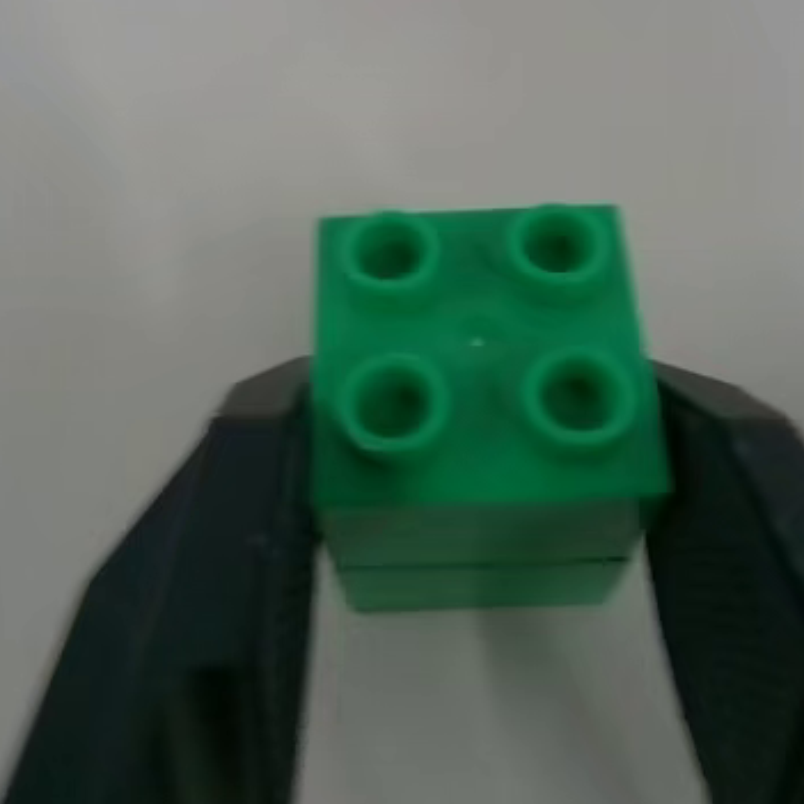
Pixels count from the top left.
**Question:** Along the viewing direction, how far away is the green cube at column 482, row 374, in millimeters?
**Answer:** roughly 84 millimeters

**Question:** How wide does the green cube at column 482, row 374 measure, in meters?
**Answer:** roughly 0.032 meters

